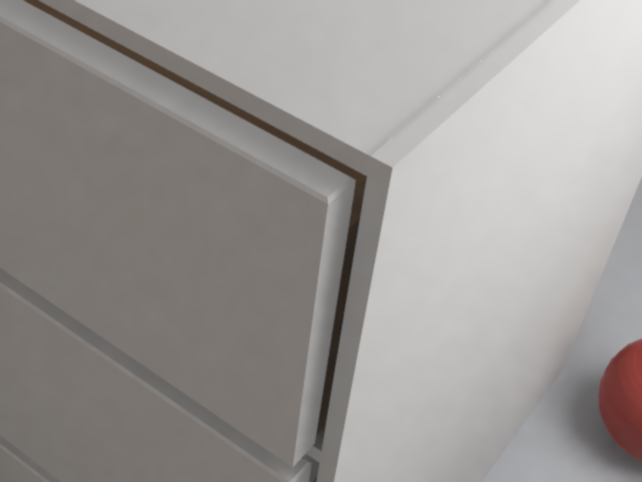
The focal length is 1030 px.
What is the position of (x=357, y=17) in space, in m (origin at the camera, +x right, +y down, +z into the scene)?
(0.010, -0.064, 0.295)

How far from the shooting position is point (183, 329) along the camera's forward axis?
12.76 inches

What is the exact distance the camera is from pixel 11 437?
46.6 cm

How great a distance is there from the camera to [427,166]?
268mm

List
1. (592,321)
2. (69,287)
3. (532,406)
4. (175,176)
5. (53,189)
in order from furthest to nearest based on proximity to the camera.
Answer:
(592,321) > (532,406) > (69,287) > (53,189) > (175,176)

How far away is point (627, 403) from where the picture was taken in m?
0.62

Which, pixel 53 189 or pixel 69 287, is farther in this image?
pixel 69 287

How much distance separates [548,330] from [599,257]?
0.06m

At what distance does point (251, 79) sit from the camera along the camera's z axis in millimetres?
268

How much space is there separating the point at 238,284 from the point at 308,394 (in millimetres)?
41

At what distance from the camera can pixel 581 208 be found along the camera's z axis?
47.7cm

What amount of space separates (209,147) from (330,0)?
6.5cm

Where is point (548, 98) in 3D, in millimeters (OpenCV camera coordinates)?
(74, -46, 336)

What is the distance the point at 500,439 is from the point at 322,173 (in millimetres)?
398

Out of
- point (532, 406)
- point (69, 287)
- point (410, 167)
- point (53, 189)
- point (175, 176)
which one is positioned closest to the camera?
point (410, 167)

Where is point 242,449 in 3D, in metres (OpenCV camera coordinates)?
(-0.026, 0.069, 0.345)

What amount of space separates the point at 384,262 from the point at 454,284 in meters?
0.08

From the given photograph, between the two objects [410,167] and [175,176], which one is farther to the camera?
[175,176]

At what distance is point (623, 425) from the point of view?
0.63 metres

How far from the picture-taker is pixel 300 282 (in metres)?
0.27

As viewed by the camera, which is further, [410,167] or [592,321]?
[592,321]

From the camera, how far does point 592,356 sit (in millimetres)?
720

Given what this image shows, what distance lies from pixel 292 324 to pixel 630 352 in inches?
16.06
